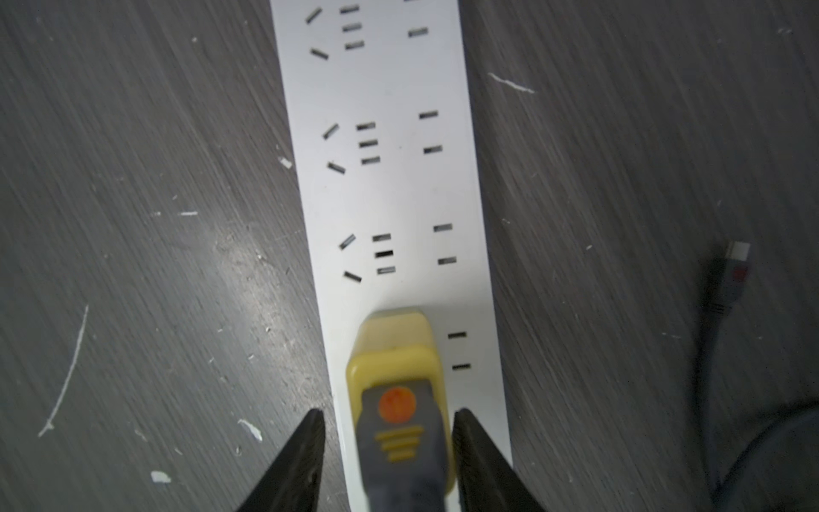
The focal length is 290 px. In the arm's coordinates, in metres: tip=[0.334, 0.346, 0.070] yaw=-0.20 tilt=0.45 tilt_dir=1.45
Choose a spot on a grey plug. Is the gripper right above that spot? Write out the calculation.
Grey plug: at (401, 439)
Where the gripper would land: (400, 361)
Error right in the image ≈ 0.002 m
Error up in the image ≈ 0.014 m, after correcting for the viewing angle (in raw pixels, the point is below the landing spot)
Image right, in the arm's axes = (cos(yaw), sin(yaw)) = (cos(-0.20), sin(-0.20)) = (0.980, -0.199)
Image up, in the arm's axes = (-sin(yaw), cos(yaw)) = (0.199, 0.980)
Move = error right · image right + error up · image up = 0.002 · (0.980, -0.199) + 0.014 · (0.199, 0.980) = (0.005, 0.013) m
Goal = tip + move = (0.334, 0.346) + (0.005, 0.013) = (0.339, 0.359) m
Distance to move = √(0.005² + 0.013²) = 0.014 m
Lined up (within 0.02 m)? 0.014 < 0.02, so yes
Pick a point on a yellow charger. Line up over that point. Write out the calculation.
Yellow charger: at (394, 350)
Where the gripper would land: (400, 361)
Error right in the image ≈ 0.000 m
Error up in the image ≈ 0.029 m
Image right, in the arm's axes = (cos(yaw), sin(yaw)) = (cos(-0.20), sin(-0.20)) = (0.980, -0.199)
Image up, in the arm's axes = (-sin(yaw), cos(yaw)) = (0.199, 0.980)
Move = error right · image right + error up · image up = 0.000 · (0.980, -0.199) + 0.029 · (0.199, 0.980) = (0.006, 0.028) m
Goal = tip + move = (0.334, 0.346) + (0.006, 0.028) = (0.340, 0.374) m
Distance to move = √(0.006² + 0.028²) = 0.029 m
Already lined up (within 0.02 m)? 0.029 ≥ 0.02, so no
